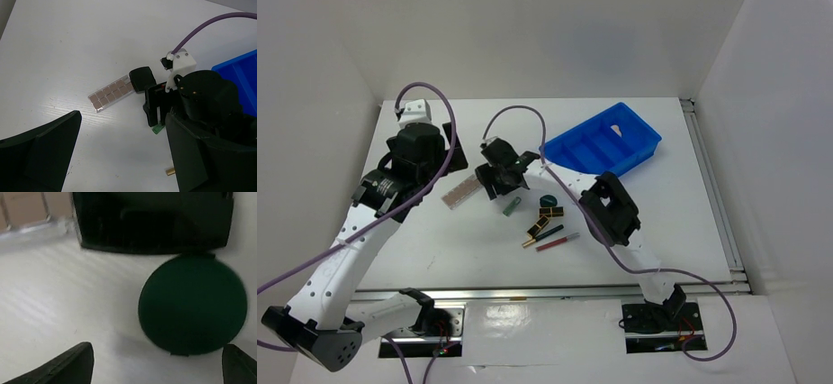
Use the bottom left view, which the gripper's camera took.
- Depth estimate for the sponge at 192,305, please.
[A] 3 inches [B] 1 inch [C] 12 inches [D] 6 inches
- D
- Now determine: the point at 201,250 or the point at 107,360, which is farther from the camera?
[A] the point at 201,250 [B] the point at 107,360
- B
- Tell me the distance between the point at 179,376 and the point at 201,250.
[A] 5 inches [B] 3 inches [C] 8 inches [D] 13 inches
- B
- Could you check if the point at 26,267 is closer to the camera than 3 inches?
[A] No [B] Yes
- A
